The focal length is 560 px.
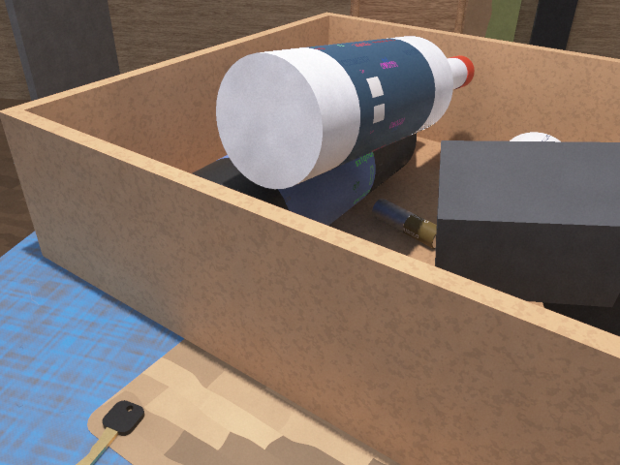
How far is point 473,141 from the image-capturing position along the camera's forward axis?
11.46 inches

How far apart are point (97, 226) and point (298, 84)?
6.72 inches

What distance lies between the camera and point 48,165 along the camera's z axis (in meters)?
0.368

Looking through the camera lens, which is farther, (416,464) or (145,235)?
(145,235)

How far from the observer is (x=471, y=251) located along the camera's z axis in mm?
274

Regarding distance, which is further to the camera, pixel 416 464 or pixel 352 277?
pixel 416 464

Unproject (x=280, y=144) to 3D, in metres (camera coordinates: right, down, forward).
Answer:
(-0.017, -0.049, 0.311)

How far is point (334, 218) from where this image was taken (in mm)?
441

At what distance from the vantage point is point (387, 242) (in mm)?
458

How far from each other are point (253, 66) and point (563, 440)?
23.3 centimetres

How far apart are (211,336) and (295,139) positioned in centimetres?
13.3

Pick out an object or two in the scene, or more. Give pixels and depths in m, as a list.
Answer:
- bottle (330, 104): 0.297 m
- key (115, 427): 0.303 m

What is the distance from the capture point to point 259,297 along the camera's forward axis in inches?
11.69

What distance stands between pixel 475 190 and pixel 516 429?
109 millimetres

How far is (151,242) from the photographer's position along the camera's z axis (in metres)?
0.336

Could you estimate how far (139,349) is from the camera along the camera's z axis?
1.174 feet

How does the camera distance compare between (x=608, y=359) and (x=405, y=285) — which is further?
(x=405, y=285)

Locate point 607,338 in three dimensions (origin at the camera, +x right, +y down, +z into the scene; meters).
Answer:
(0.106, 0.038, 0.199)
